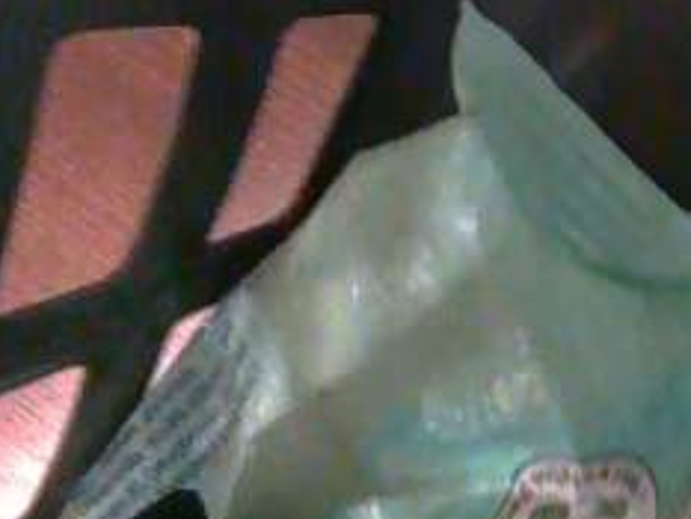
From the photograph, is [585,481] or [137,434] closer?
[585,481]

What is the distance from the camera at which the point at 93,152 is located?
81 millimetres

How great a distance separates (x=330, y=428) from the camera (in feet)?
0.262

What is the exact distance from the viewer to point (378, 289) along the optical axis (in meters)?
0.074

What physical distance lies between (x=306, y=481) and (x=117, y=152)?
0.031m

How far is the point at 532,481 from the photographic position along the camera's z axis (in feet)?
0.232

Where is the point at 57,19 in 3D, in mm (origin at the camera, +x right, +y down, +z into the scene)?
(-19, -17, 70)

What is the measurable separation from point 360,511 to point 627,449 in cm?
2.2

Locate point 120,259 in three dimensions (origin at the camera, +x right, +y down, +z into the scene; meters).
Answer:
(-0.019, 0.000, 0.092)

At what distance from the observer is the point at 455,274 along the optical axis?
0.070 metres

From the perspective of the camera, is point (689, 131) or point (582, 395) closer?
point (582, 395)

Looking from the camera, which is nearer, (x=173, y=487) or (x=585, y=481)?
(x=585, y=481)

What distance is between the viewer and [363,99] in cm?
10.7

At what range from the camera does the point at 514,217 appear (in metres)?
0.066

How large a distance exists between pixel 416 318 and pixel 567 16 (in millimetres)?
45

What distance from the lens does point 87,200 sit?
84mm

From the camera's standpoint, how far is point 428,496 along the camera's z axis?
0.076 m

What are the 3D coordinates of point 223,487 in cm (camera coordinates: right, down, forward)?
(-1.0, 2.0, 8.9)

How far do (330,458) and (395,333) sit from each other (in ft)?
0.043
